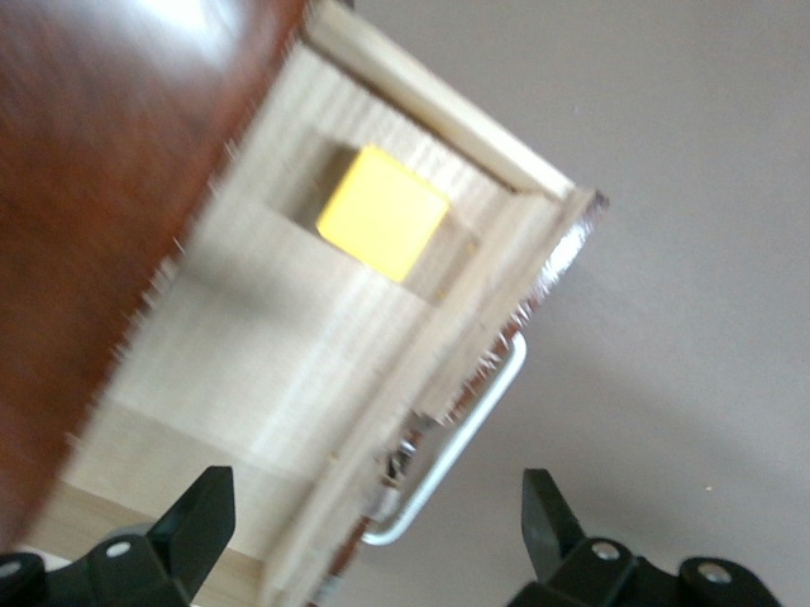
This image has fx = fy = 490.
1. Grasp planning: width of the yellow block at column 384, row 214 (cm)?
Something like 5.1 cm.
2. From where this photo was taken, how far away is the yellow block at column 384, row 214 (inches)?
Roughly 9.2 in from the viewpoint.
